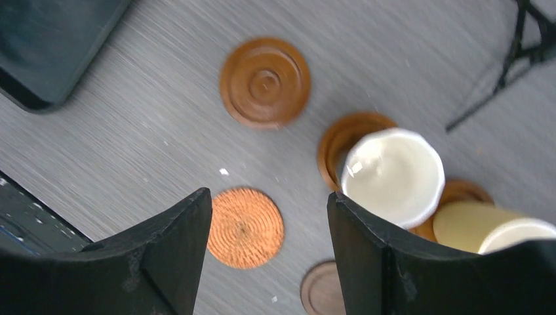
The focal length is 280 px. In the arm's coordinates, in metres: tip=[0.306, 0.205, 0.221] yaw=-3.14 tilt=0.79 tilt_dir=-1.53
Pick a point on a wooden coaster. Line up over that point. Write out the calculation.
Wooden coaster: at (246, 235)
Going straight down, the gripper lands at: (277, 161)
Gap right in the picture: about -0.040 m
Gap up in the picture: about -0.097 m
Picture right, in the arm's axes = (cos(yaw), sin(yaw)) = (cos(-3.14), sin(-3.14)) = (-1.000, -0.002)
Picture up, in the arm's axes = (-sin(yaw), cos(yaw)) = (0.002, -1.000)
Move = gap right * picture right + gap up * picture up = -0.040 * (-1.000, -0.002) + (-0.097) * (0.002, -1.000) = (0.040, 0.097) m
New position = tip + move = (0.306, 0.205) + (0.040, 0.097) = (0.346, 0.302) m
Distance to move = sqrt(0.040^2 + 0.097^2) = 0.105 m
Lined up to begin with (within 0.02 m)? 0.105 >= 0.02, so no
